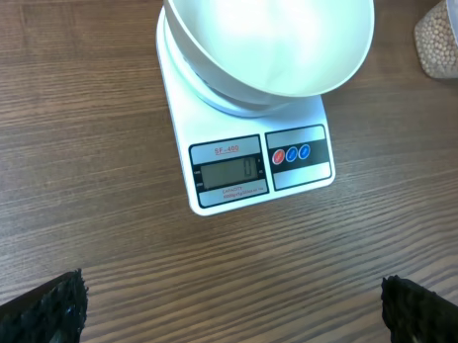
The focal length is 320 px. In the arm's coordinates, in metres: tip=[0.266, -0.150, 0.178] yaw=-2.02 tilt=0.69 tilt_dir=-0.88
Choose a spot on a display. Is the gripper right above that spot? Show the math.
Display: pixel (223, 173)
Where the gripper would land: (167, 252)
Error right in the picture ≈ 0.043 m
Error up in the picture ≈ 0.068 m
Picture right, in the arm's axes = (cos(yaw), sin(yaw)) = (cos(-2.02), sin(-2.02)) = (-0.434, -0.901)
Picture up, in the arm's axes = (-sin(yaw), cos(yaw)) = (0.901, -0.434)
Move = error right * picture right + error up * picture up = 0.043 * (-0.434, -0.901) + 0.068 * (0.901, -0.434) = (0.043, -0.068) m
New position = tip + move = (0.266, -0.150) + (0.043, -0.068) = (0.309, -0.218) m
Distance to move = sqrt(0.043^2 + (-0.068)^2) = 0.080 m
Lined up (within 0.02 m)? 0.080 >= 0.02, so no
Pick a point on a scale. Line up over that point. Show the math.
Scale: pixel (255, 148)
Where the gripper would land: (167, 252)
Error right in the picture ≈ 0.072 m
Error up in the picture ≈ 0.093 m
Picture right, in the arm's axes = (cos(yaw), sin(yaw)) = (cos(-2.02), sin(-2.02)) = (-0.434, -0.901)
Picture up, in the arm's axes = (-sin(yaw), cos(yaw)) = (0.901, -0.434)
Move = error right * picture right + error up * picture up = 0.072 * (-0.434, -0.901) + 0.093 * (0.901, -0.434) = (0.053, -0.105) m
New position = tip + move = (0.266, -0.150) + (0.053, -0.105) = (0.319, -0.255) m
Distance to move = sqrt(0.053^2 + (-0.105)^2) = 0.118 m
Lined up before moving (within 0.02 m)? 0.118 >= 0.02, so no
